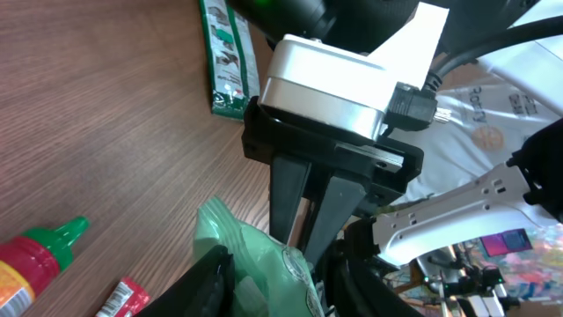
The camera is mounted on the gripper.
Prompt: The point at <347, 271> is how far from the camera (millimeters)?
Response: 75 millimeters.

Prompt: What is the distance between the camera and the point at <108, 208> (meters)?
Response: 0.282 meters.

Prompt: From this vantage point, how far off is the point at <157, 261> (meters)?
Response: 0.304 meters.

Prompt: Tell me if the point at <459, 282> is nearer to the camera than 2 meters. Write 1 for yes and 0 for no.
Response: 1

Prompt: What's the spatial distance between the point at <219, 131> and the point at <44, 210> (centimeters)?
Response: 25.1 centimeters.

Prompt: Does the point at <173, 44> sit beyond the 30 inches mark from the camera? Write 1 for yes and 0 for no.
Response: 0

